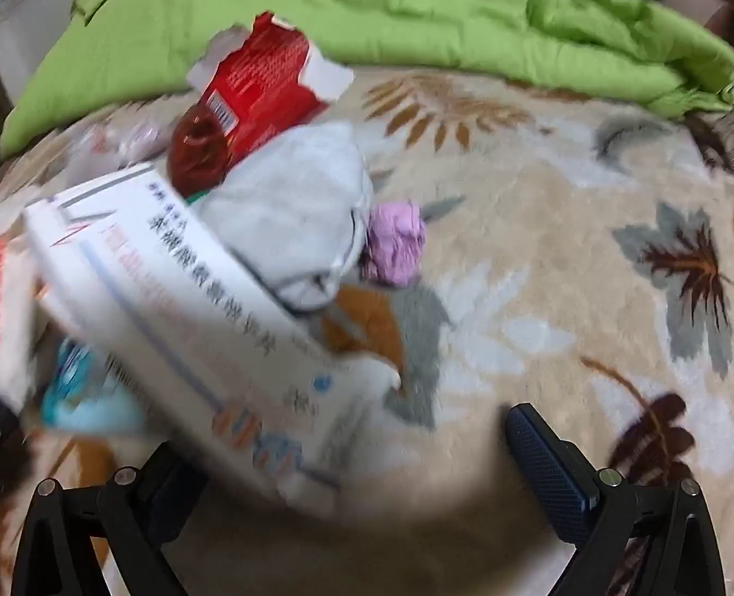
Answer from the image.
Does point (367, 274) or point (378, 561) sit farther from the camera?
=> The farther one is point (367, 274).
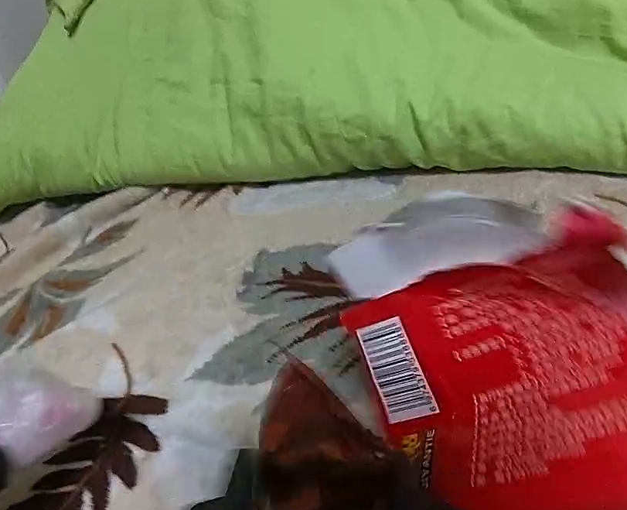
Does point (56, 13) or point (399, 83) sit farther from the camera?
=> The farther one is point (56, 13).
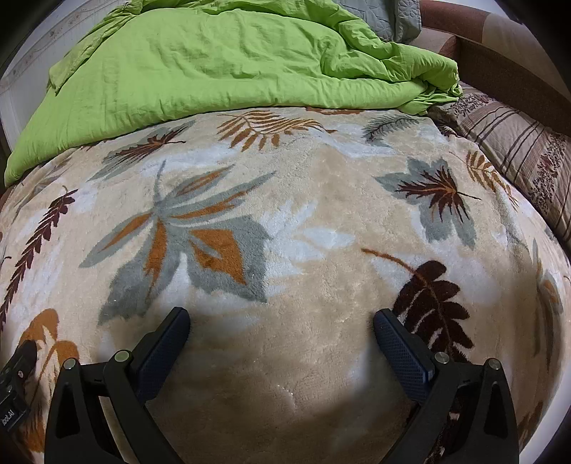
Does point (269, 180) or point (279, 102) sit farther from the camera?
=> The farther one is point (279, 102).
